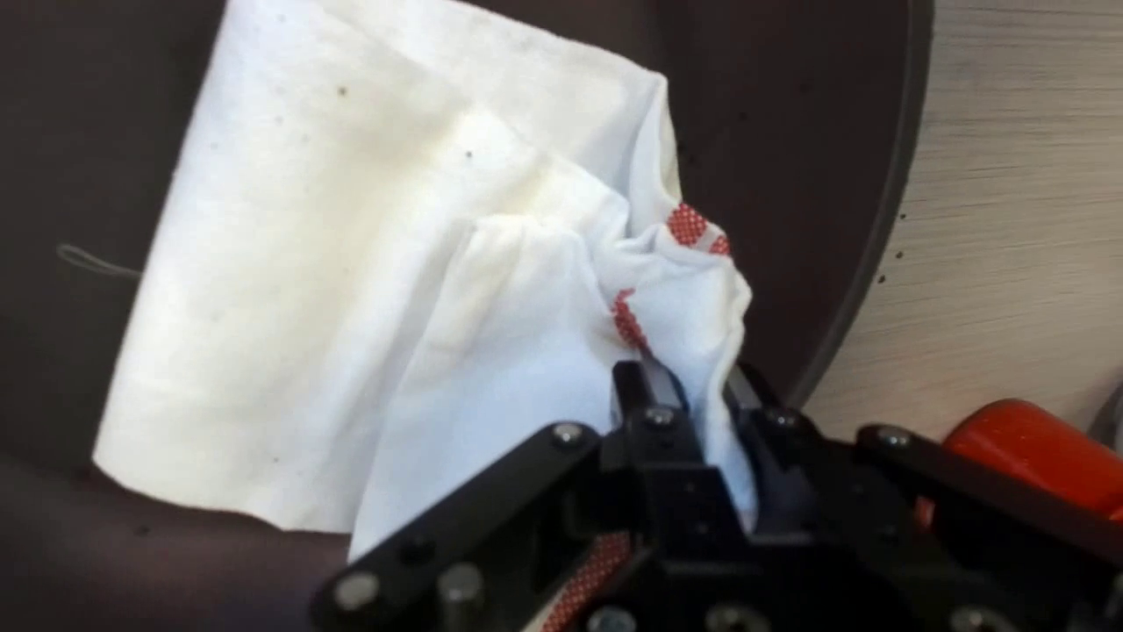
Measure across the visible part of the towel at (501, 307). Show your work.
Actual span ≈ 14.8 cm
Opposite edges: (164, 208), (725, 373)
Apparent span = sqrt((725 - 164)^2 + (373 - 208)^2) = 585 px
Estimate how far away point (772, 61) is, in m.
0.193
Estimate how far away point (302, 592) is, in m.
0.216
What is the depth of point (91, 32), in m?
0.149
